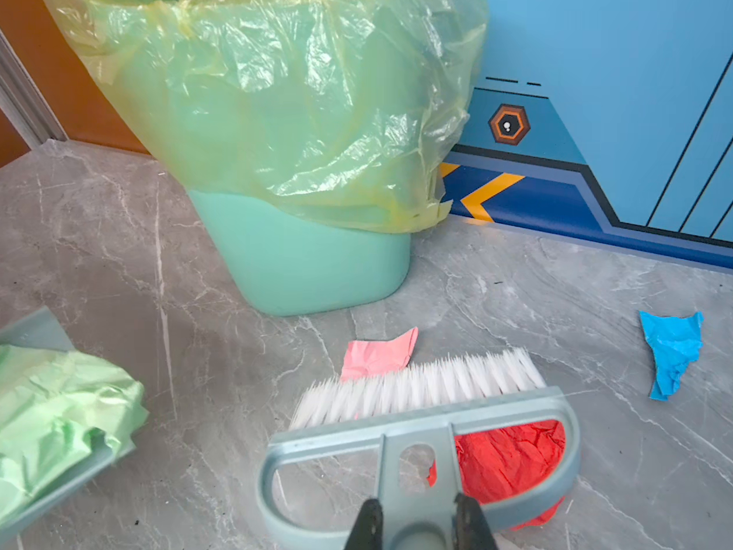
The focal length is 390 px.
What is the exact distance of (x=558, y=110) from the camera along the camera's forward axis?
41.3 centimetres

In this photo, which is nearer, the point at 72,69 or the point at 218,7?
the point at 218,7

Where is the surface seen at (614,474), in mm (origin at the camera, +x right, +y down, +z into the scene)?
(197, 148, 281)

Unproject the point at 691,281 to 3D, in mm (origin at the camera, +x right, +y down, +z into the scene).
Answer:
(373, 6, 403)

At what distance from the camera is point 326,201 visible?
27.5 cm

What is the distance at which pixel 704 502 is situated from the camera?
0.852 feet

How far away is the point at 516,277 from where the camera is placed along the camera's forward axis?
43.3cm

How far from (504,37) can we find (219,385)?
1.385 feet

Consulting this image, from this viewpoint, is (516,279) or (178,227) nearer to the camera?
(516,279)

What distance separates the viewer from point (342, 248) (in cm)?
35.4

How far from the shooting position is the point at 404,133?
251 mm

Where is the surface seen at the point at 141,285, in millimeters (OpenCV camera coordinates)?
(-244, 13, 474)

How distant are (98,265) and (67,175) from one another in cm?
22.7

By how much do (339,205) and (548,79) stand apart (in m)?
0.283

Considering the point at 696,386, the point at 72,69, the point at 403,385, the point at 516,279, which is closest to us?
the point at 403,385

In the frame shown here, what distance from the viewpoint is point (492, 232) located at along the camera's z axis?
487 millimetres

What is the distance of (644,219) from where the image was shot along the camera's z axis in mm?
445

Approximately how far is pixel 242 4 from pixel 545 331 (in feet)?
1.133

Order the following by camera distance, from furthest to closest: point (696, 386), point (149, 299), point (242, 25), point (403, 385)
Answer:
point (149, 299) → point (696, 386) → point (242, 25) → point (403, 385)

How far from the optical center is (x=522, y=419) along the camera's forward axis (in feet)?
0.375

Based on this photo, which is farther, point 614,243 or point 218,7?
point 614,243

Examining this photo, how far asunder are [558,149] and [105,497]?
52.6cm

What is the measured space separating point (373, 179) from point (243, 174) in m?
0.083
